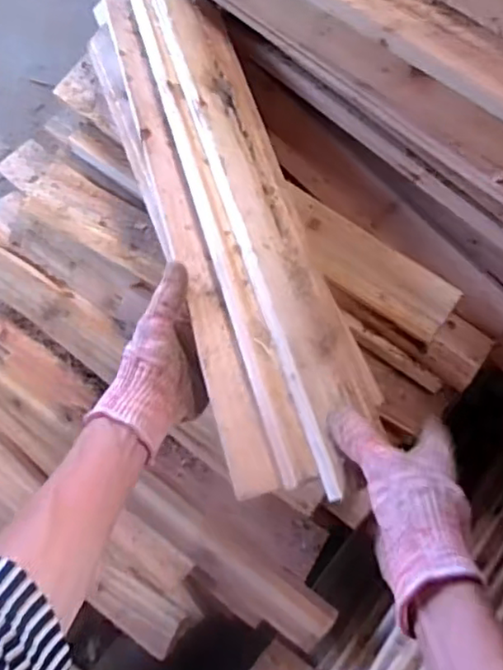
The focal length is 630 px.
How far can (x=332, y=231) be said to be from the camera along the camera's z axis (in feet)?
2.067

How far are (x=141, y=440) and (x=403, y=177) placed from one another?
0.362 meters

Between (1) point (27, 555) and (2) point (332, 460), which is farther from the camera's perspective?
(2) point (332, 460)

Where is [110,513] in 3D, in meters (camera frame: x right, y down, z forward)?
(-0.099, 0.122, 0.474)

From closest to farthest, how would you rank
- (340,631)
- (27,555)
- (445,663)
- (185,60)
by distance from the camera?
(445,663) < (27,555) < (185,60) < (340,631)

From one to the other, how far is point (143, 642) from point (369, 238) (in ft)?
1.866

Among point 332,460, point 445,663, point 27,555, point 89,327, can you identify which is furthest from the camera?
point 89,327

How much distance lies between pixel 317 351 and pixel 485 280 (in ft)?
0.725

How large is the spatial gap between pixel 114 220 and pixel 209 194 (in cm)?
17.6

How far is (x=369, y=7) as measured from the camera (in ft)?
1.590

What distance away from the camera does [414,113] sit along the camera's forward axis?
0.540 metres

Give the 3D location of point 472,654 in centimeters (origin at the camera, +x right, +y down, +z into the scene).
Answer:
(12.2, 17.1, 37.2)

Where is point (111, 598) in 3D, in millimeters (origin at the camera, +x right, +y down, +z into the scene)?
(-172, 320, 849)

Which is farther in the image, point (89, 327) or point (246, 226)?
point (89, 327)

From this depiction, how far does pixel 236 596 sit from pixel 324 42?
627mm

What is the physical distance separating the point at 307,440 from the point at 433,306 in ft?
0.673

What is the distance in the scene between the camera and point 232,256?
52.6 cm

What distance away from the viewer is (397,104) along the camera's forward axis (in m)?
0.544

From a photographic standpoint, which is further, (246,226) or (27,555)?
(246,226)

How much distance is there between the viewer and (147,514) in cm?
80.6

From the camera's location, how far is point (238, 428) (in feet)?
1.699

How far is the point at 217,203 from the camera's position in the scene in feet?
1.766

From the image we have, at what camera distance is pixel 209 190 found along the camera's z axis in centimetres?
54.2
